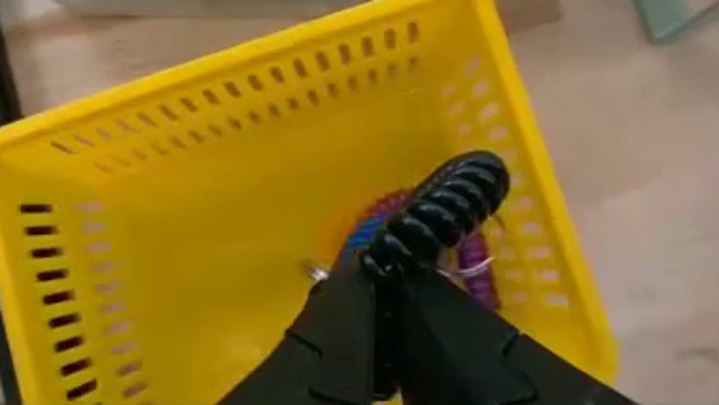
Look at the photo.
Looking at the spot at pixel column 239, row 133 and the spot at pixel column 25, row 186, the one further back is the spot at pixel column 239, row 133.
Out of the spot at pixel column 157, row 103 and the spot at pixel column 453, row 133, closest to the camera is the spot at pixel column 157, row 103.
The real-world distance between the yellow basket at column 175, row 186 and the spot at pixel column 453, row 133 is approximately 0.10 m.
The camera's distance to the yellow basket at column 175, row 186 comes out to 0.23 m.
